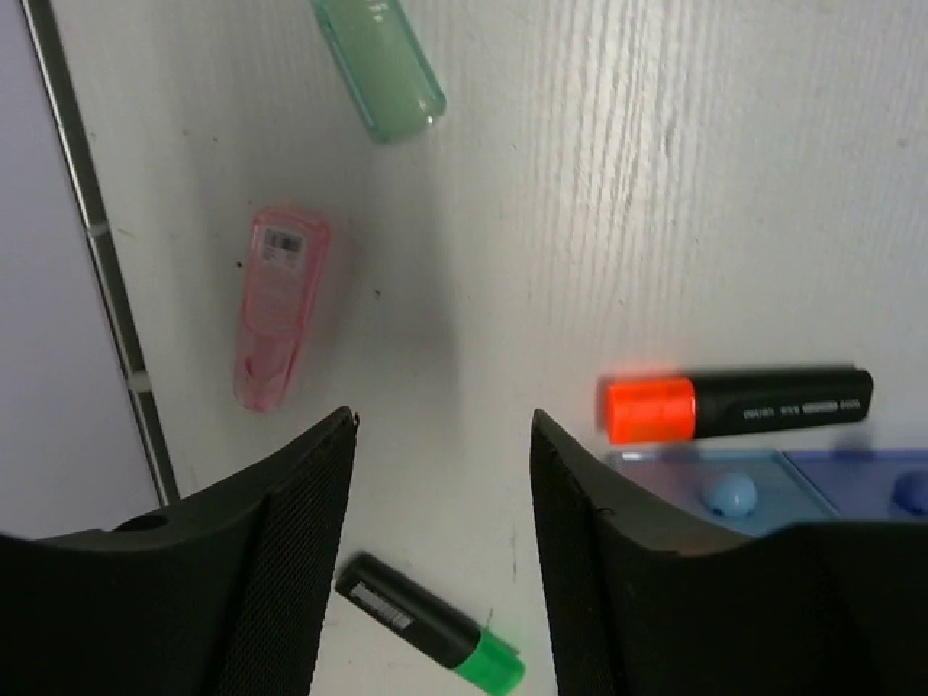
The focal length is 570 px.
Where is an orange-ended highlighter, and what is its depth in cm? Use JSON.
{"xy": [741, 406], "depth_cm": 22.4}
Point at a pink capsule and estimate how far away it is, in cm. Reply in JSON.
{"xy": [279, 305], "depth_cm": 21.3}
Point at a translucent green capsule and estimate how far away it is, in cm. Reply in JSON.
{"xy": [380, 65], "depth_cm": 18.2}
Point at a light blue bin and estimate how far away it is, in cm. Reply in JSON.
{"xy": [754, 490], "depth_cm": 21.2}
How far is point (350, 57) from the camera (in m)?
0.181
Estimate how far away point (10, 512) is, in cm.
26.6
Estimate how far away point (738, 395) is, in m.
0.224
